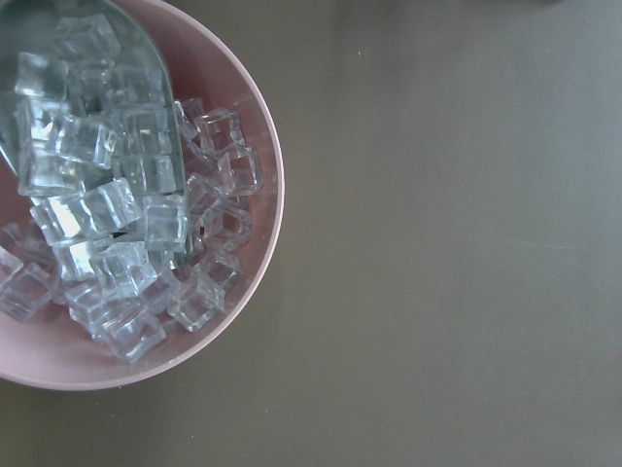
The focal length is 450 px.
distance from camera to the point at (398, 379)?
About 32.4 centimetres
distance from camera to the point at (432, 227)?
About 32.6 centimetres
distance from camera to the point at (444, 199)?
About 32.6 centimetres
